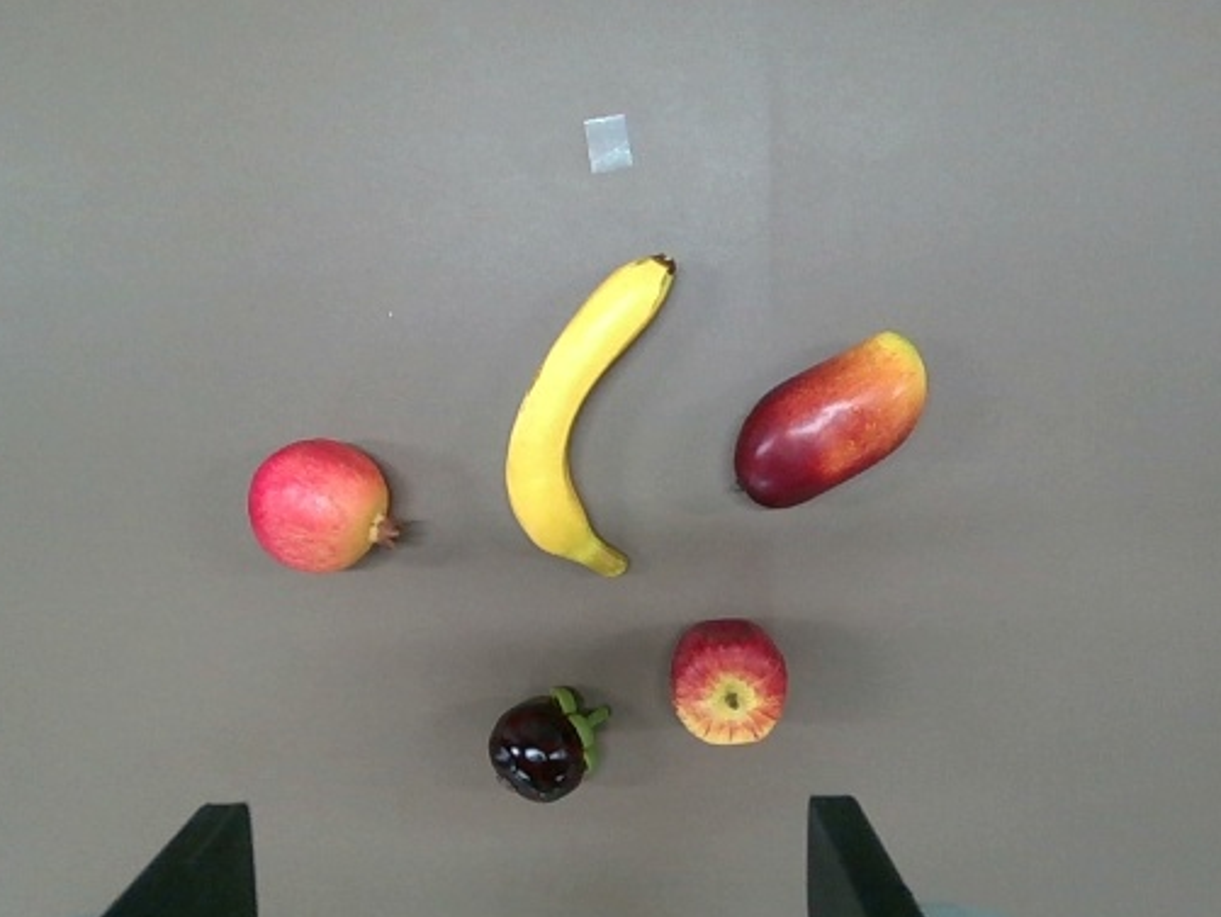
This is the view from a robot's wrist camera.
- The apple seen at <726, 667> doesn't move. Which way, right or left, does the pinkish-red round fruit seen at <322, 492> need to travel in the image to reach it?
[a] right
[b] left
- [a]
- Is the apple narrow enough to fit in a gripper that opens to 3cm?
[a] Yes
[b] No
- [b]
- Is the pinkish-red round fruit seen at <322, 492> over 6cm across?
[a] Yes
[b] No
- [a]
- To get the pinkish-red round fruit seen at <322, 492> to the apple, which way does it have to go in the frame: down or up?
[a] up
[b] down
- [b]
